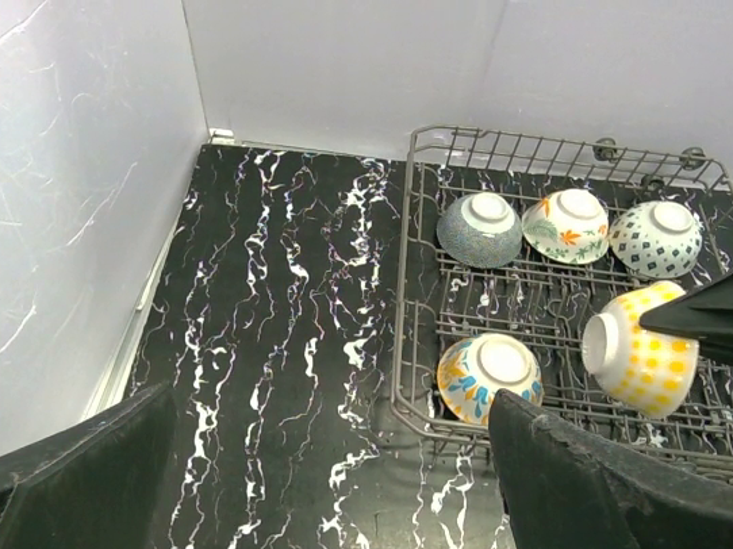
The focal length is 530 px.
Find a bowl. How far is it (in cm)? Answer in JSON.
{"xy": [480, 364], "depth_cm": 55.5}
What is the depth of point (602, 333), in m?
0.454
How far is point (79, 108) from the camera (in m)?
0.501
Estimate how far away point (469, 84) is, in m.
0.730
